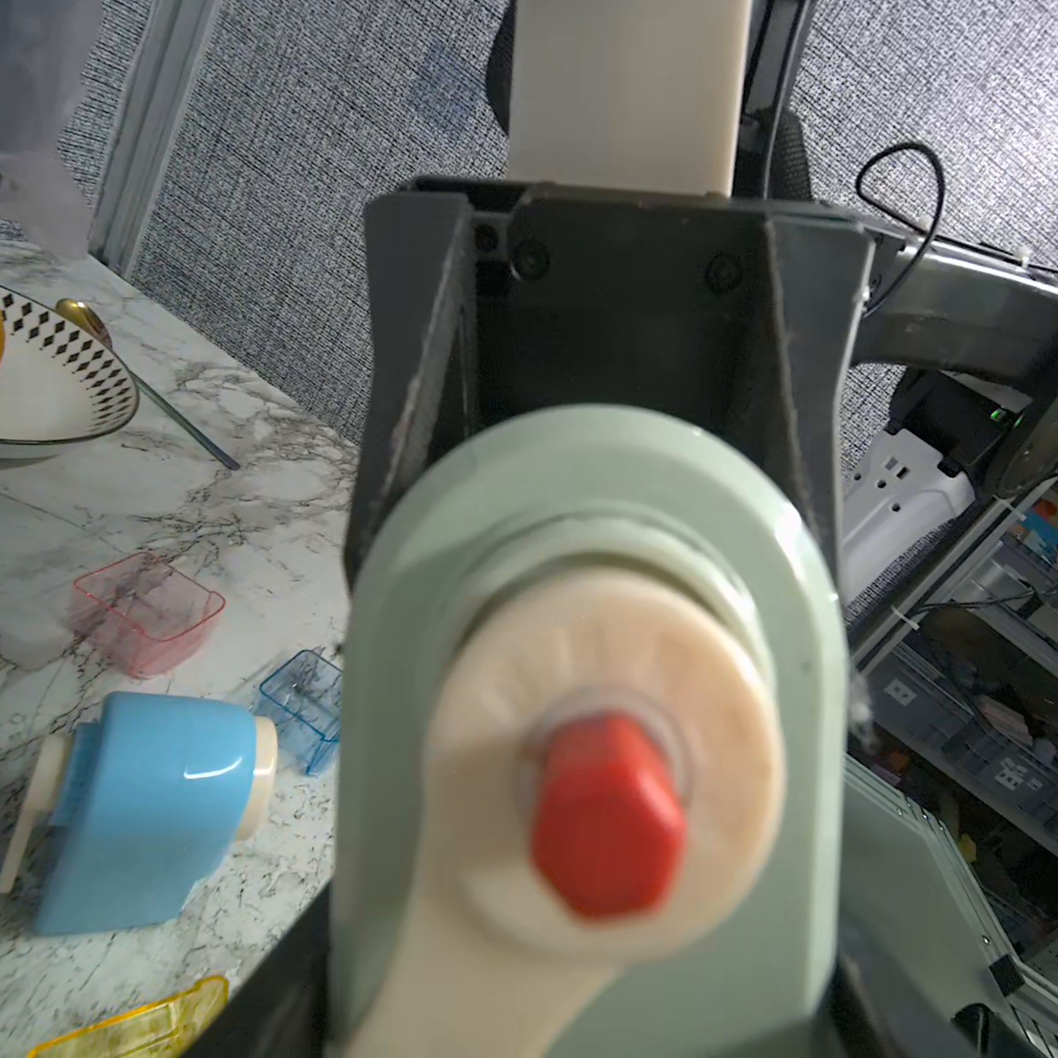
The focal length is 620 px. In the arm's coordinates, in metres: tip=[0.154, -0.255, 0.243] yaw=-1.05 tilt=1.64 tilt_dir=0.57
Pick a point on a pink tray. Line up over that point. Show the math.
Pink tray: pixel (147, 615)
Spot straight below the gripper: (567, 866)
Offset right in the image ≈ -0.148 m
Offset up in the image ≈ 0.244 m
Image right, in the arm's axes = (cos(yaw), sin(yaw)) = (cos(-1.05), sin(-1.05)) = (0.498, -0.867)
Image up, in the arm's axes = (-sin(yaw), cos(yaw)) = (0.867, 0.498)
Move = offset right × image right + offset up × image up = -0.148 × (0.498, -0.867) + 0.244 × (0.867, 0.498) = (0.138, 0.250) m
Goal = tip + move = (0.154, -0.255) + (0.138, 0.250) = (0.292, -0.005) m
Distance to move = √(0.138² + 0.250²) = 0.286 m
Lined up before moving (within 0.02 m)? 0.286 ≥ 0.02, so no
